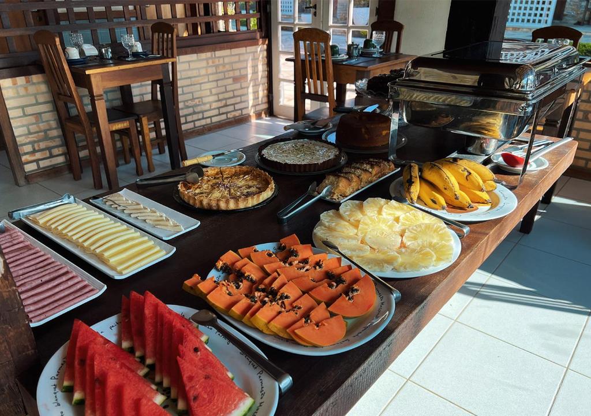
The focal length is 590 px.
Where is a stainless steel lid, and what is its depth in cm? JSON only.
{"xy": [495, 69], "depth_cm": 142.6}
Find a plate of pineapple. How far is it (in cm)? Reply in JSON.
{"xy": [389, 238], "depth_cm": 122.3}
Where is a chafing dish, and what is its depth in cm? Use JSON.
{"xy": [485, 89], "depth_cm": 142.0}
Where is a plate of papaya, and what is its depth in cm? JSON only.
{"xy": [295, 298], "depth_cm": 103.5}
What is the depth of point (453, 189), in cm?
137.3
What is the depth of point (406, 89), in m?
1.534
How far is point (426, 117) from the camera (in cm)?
154.3
